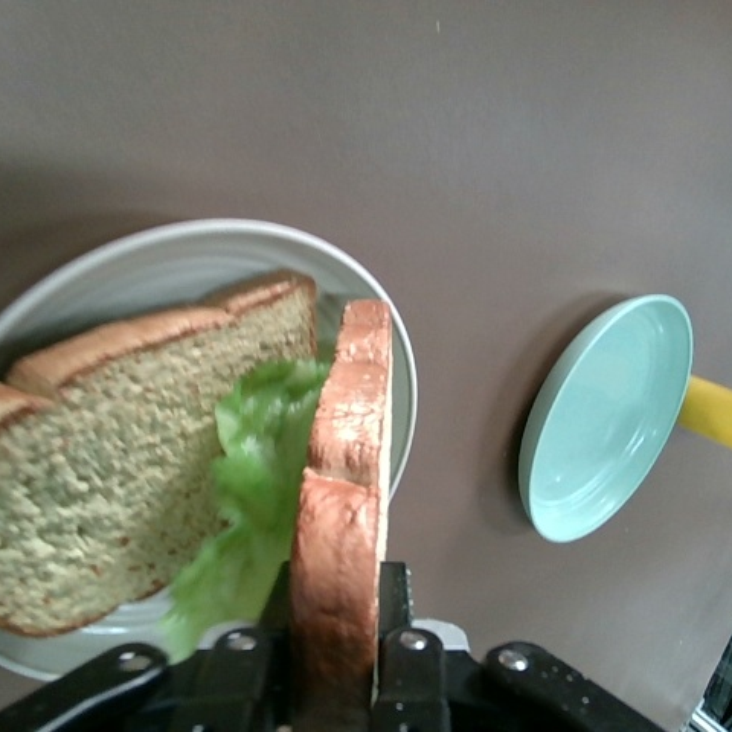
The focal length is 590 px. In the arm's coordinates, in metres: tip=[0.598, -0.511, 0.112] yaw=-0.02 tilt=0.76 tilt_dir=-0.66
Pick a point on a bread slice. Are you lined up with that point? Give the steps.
Bread slice: at (64, 502)
Going straight down, the gripper lands at: (237, 477)
Error right in the picture ~ -0.052 m
Error up in the picture ~ 0.008 m (as if seen from straight overhead; perspective puts the point's pixel below the landing spot)
Picture right, in the arm's axes = (cos(yaw), sin(yaw)) = (cos(-0.02), sin(-0.02)) = (1.000, -0.020)
Picture up, in the arm's axes = (-sin(yaw), cos(yaw)) = (0.020, 1.000)
Move = error right * picture right + error up * picture up = -0.052 * (1.000, -0.020) + 0.008 * (0.020, 1.000) = (-0.052, 0.009) m
Goal = tip + move = (0.598, -0.511) + (-0.052, 0.009) = (0.546, -0.502) m
Distance to move = sqrt((-0.052)**2 + 0.009**2) = 0.053 m
Lined up (within 0.02 m)? 0.053 >= 0.02, so no
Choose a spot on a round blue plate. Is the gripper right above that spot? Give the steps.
Round blue plate: at (610, 397)
Going straight down, the gripper lands at: (237, 477)
Error right in the picture ~ 0.319 m
Error up in the picture ~ -0.111 m (as if seen from straight overhead; perspective puts the point's pixel above the landing spot)
Picture right, in the arm's axes = (cos(yaw), sin(yaw)) = (cos(-0.02), sin(-0.02)) = (1.000, -0.020)
Picture up, in the arm's axes = (-sin(yaw), cos(yaw)) = (0.020, 1.000)
Move = error right * picture right + error up * picture up = 0.319 * (1.000, -0.020) + (-0.111) * (0.020, 1.000) = (0.317, -0.117) m
Goal = tip + move = (0.598, -0.511) + (0.317, -0.117) = (0.915, -0.628) m
Distance to move = sqrt(0.317**2 + (-0.117)**2) = 0.338 m
Lined up (within 0.02 m)? 0.338 >= 0.02, so no
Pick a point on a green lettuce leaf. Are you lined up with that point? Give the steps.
Green lettuce leaf: at (264, 418)
Going straight down, the gripper lands at: (237, 477)
Error right in the picture ~ 0.017 m
Error up in the picture ~ 0.015 m
Picture right, in the arm's axes = (cos(yaw), sin(yaw)) = (cos(-0.02), sin(-0.02)) = (1.000, -0.020)
Picture up, in the arm's axes = (-sin(yaw), cos(yaw)) = (0.020, 1.000)
Move = error right * picture right + error up * picture up = 0.017 * (1.000, -0.020) + 0.015 * (0.020, 1.000) = (0.017, 0.015) m
Goal = tip + move = (0.598, -0.511) + (0.017, 0.015) = (0.615, -0.496) m
Distance to move = sqrt(0.017**2 + 0.015**2) = 0.023 m
Lined up (within 0.02 m)? 0.023 >= 0.02, so no
